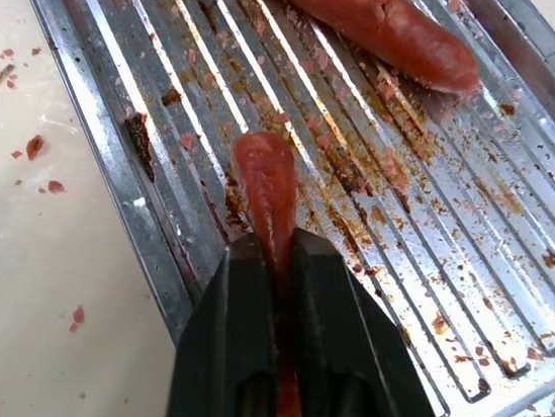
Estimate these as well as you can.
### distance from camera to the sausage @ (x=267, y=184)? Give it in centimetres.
9.4 centimetres

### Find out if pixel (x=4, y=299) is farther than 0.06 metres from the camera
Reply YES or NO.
YES

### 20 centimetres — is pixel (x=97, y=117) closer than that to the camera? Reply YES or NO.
YES

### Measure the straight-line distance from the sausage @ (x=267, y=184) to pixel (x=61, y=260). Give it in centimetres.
6.8 centimetres

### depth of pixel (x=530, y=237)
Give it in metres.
0.126 metres

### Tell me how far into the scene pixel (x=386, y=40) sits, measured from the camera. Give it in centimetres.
12.5 centimetres

